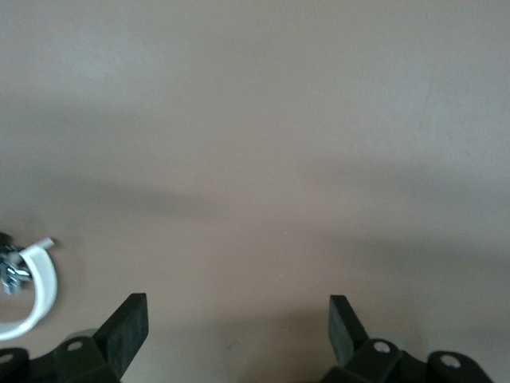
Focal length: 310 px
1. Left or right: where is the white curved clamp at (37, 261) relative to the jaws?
Left.
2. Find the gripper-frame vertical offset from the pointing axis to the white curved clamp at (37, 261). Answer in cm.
3.6 cm down.
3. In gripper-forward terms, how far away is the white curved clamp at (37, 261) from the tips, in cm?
20.2 cm.
